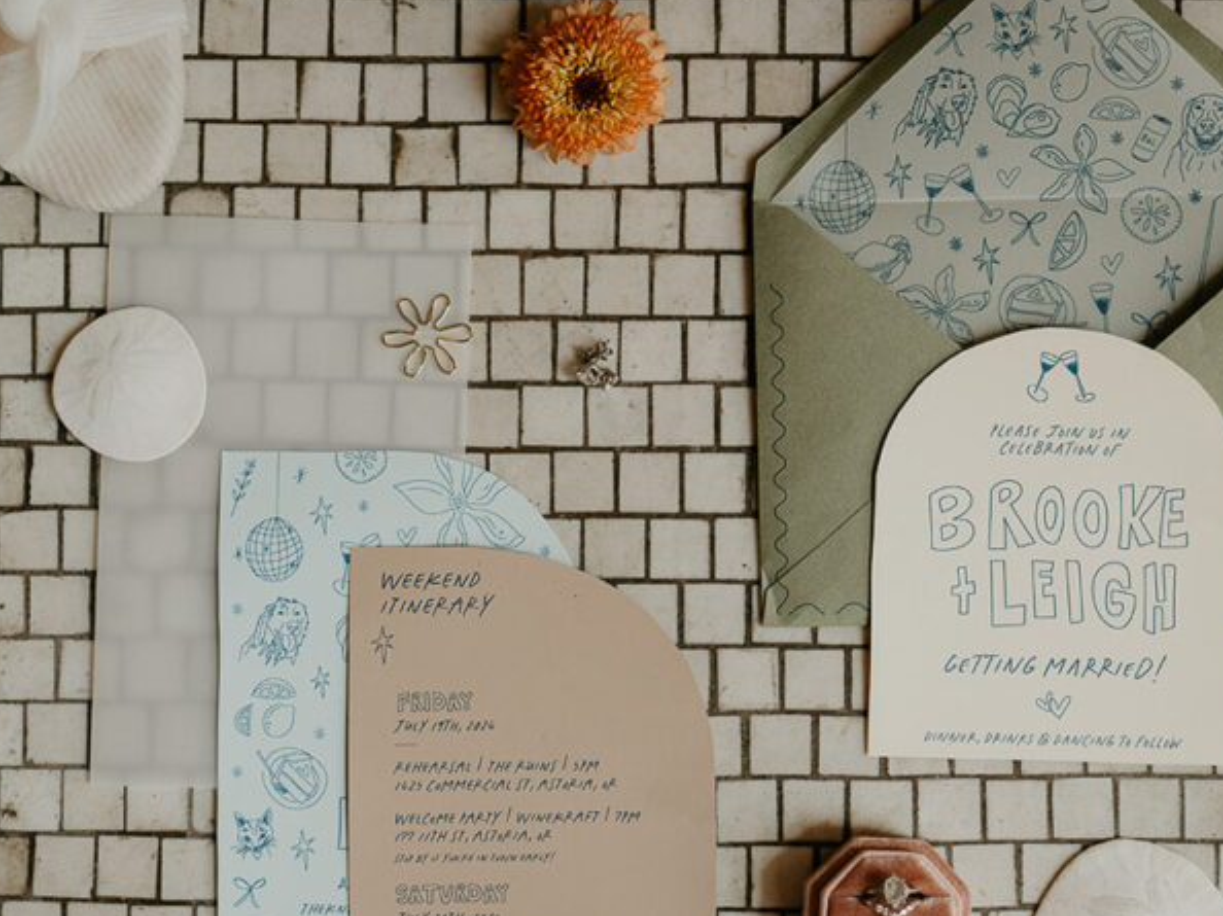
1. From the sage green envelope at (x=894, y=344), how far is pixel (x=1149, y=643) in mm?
120
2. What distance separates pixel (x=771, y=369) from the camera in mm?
435
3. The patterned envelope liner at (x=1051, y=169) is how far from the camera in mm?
436
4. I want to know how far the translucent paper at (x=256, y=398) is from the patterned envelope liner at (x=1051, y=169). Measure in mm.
253
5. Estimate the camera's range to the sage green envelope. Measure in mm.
434
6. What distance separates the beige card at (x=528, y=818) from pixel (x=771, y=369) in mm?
155
